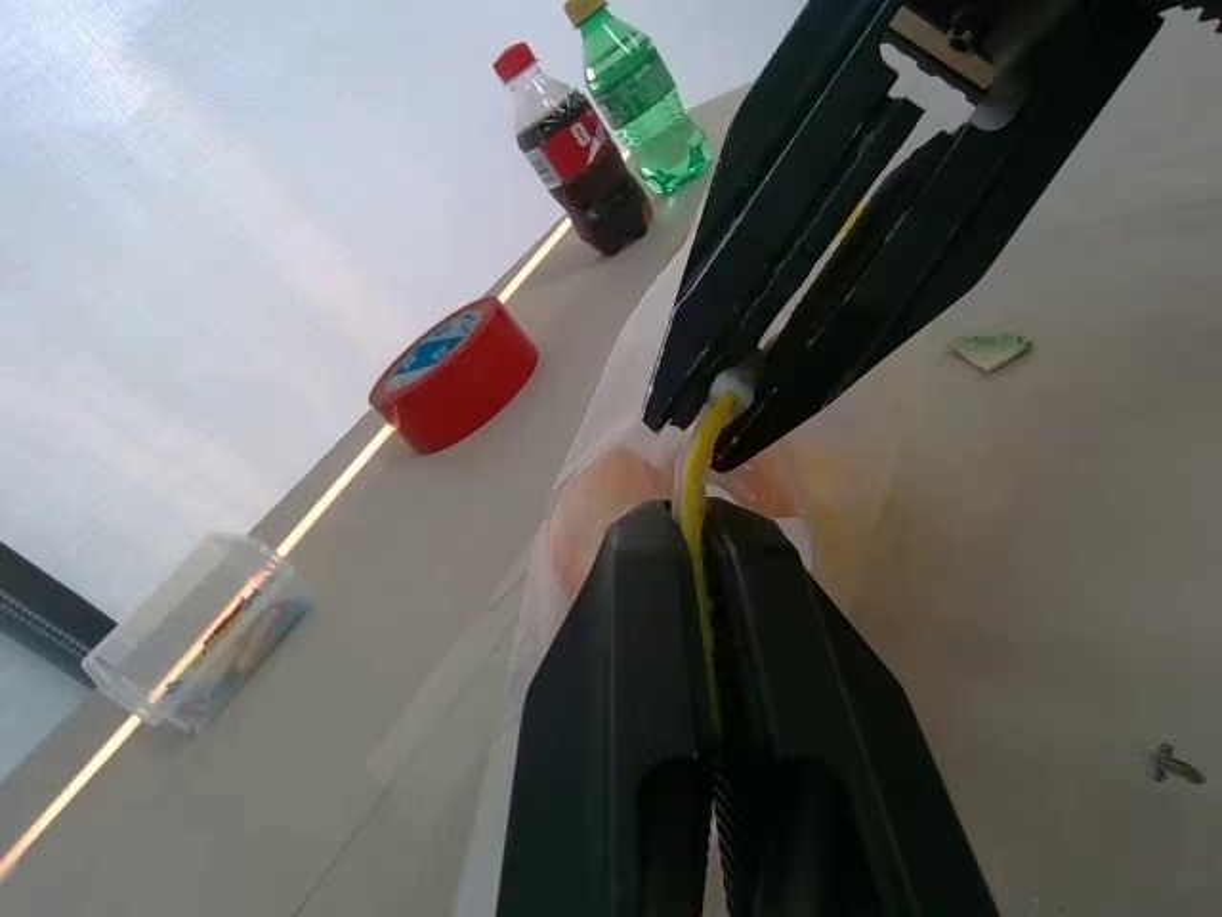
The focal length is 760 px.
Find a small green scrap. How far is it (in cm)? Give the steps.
Location: (991, 348)
Edge pixels: (957, 355), (1030, 351)
Size in the image = sqrt((1030 - 957)^2 + (355 - 351)^2) = 73 px
Actual size: about 2.2 cm
Depth = focal length * actual size / size in the image = 760 * 2.2 / 73 = 22.9 cm
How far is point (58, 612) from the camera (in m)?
0.689
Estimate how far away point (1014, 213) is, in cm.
10.4
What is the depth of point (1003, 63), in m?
0.102
